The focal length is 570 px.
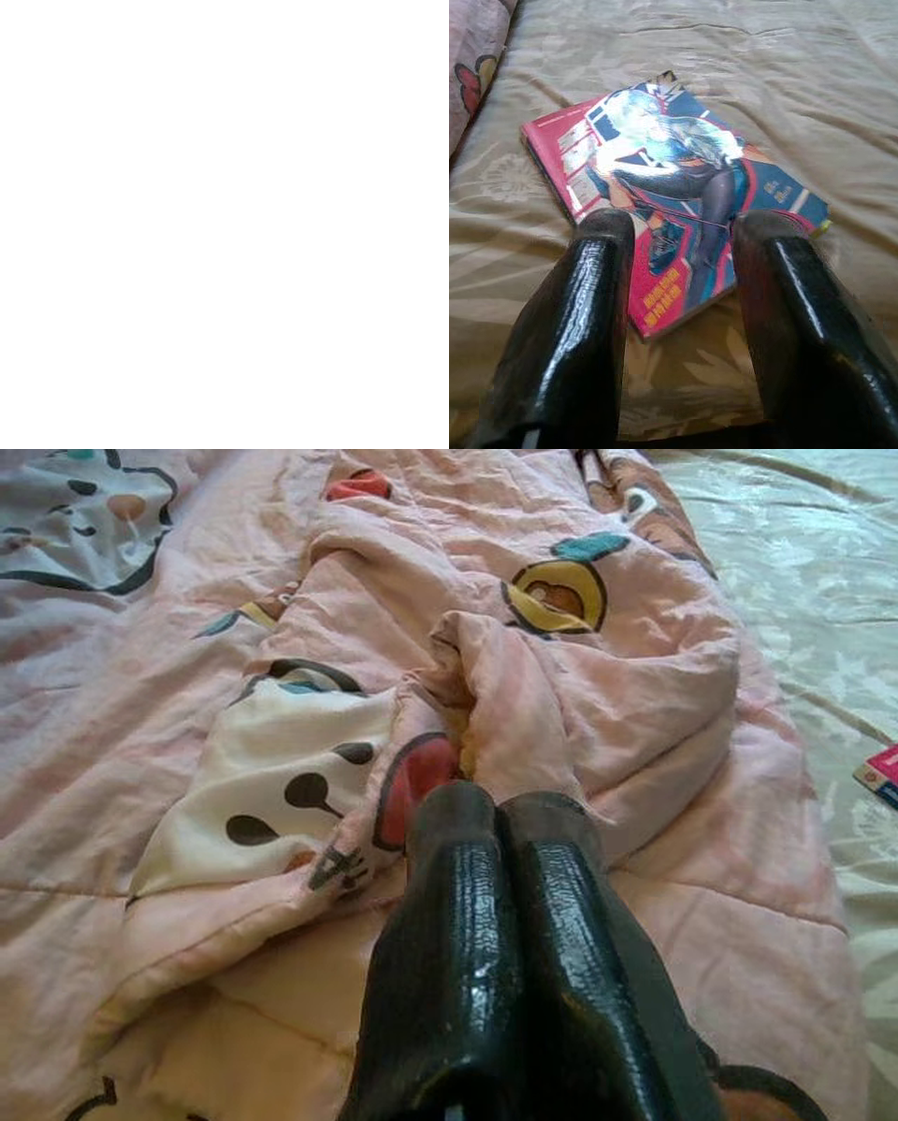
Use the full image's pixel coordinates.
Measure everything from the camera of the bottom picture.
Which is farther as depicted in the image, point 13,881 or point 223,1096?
point 13,881

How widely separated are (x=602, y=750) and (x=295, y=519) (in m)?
0.362

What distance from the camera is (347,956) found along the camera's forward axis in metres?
0.218

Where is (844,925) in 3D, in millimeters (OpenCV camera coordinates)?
(183, 66, 262)

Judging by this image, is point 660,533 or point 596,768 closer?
point 596,768

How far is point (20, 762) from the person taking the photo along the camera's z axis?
28.7 centimetres

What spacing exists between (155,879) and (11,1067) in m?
0.087

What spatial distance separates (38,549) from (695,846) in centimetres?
47.9

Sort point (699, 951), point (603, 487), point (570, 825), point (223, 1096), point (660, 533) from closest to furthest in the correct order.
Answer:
point (570, 825) < point (223, 1096) < point (699, 951) < point (660, 533) < point (603, 487)

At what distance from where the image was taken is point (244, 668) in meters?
0.324

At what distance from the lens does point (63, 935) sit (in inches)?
9.08

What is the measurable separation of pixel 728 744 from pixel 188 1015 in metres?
0.282

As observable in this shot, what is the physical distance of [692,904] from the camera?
253 millimetres

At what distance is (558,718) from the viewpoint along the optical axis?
9.59 inches

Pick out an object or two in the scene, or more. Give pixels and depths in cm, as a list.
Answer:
- quilt (561, 675): 26.7 cm

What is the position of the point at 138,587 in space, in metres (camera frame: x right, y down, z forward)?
(-0.233, -0.147, 0.418)

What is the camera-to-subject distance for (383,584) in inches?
13.54

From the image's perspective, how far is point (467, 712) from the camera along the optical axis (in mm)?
279
